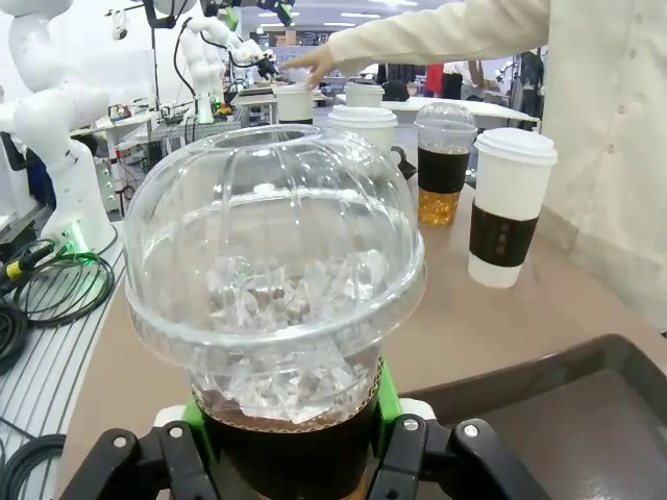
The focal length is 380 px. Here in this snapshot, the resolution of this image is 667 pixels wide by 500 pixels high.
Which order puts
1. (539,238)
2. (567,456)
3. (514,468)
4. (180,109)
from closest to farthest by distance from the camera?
(514,468)
(567,456)
(539,238)
(180,109)

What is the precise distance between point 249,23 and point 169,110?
3885mm

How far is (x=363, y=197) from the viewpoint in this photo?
0.091 metres

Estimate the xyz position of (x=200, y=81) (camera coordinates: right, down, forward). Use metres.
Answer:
(-0.858, -1.142, 2.138)

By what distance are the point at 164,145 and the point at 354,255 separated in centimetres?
260.2

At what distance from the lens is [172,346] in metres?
0.081

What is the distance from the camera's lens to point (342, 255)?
8.7 cm

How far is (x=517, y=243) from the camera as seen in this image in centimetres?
36.7

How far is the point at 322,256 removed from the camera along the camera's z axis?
0.282ft

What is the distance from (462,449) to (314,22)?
6.490 m

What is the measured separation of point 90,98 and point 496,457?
894 millimetres

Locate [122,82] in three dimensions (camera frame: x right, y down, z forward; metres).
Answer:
(-1.357, -1.132, 1.965)

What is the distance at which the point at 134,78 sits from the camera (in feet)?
6.745

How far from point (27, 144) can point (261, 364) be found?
817mm

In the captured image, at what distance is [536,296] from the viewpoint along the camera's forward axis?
0.385 meters

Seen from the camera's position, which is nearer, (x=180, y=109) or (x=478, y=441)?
(x=478, y=441)

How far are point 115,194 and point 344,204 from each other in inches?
107.15

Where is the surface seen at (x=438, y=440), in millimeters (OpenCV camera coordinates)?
(29, 51, 95)

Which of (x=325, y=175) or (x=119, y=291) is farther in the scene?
(x=119, y=291)

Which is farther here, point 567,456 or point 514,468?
point 567,456

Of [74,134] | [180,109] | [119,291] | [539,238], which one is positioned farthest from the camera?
[180,109]

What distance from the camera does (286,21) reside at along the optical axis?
19.75 inches

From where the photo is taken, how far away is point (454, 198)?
523 millimetres
